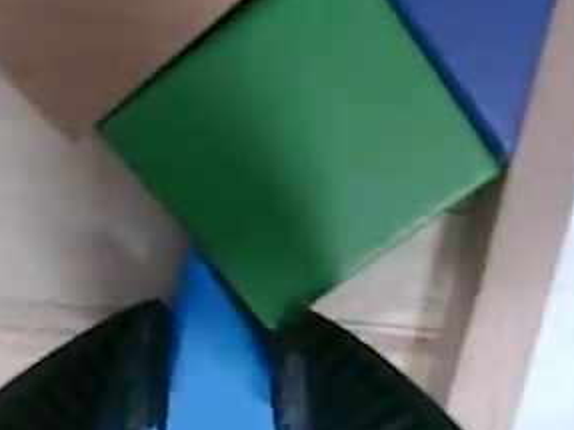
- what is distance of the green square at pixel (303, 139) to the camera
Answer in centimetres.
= 11.2
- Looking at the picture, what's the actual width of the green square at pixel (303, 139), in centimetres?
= 3.6
